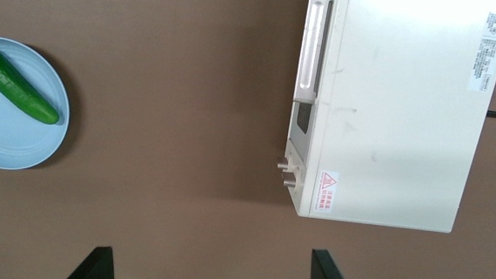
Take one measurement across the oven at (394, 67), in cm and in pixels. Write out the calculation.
Actual size ≈ 22.8 cm
Endpoints: (300, 50), (495, 86)
Size in pixels = √((495 − 300)² + (86 − 50)²) = 198 px
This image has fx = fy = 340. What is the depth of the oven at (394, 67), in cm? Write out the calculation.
Depth = focal length × actual size / size in pixels = 340 × 22.8 / 198 = 39.2 cm
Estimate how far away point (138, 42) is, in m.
0.57
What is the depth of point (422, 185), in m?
0.41
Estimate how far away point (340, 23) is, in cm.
36.9
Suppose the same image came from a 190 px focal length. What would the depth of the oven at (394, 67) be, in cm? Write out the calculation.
Depth = focal length × actual size / size in pixels = 190 × 22.8 / 198 = 21.9 cm
